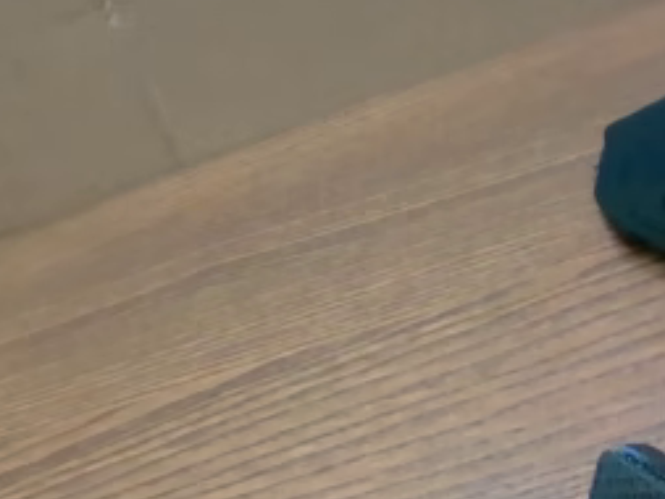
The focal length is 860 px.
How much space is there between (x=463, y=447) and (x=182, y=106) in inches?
14.34

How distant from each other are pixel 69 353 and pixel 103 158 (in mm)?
198

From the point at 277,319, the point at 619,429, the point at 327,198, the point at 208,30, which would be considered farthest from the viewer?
the point at 208,30

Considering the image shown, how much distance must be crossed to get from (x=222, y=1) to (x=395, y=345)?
11.60 inches

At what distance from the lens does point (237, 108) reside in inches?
24.54

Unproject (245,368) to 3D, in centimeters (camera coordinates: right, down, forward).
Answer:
(-4.3, 5.8, 42.1)

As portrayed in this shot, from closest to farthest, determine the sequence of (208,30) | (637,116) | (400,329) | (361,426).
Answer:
1. (361,426)
2. (400,329)
3. (637,116)
4. (208,30)

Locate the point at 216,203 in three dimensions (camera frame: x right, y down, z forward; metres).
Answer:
(-0.079, -0.031, 0.576)

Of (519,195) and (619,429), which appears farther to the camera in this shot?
(519,195)

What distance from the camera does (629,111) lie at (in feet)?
1.650

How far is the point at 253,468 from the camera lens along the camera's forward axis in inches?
14.35

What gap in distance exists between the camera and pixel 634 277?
39.0 centimetres

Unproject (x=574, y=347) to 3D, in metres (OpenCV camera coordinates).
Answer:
(0.095, 0.039, 0.367)

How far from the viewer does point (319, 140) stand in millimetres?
604

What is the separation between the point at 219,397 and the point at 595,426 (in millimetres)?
167

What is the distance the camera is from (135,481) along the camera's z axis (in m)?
0.380

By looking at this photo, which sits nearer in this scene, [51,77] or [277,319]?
[277,319]

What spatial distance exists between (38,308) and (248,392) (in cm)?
20.3

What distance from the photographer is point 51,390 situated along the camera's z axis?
45.8cm

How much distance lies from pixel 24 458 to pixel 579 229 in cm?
29.2

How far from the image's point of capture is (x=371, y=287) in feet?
1.457

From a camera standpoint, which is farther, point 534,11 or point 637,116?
point 534,11

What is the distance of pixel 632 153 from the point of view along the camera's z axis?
0.450m
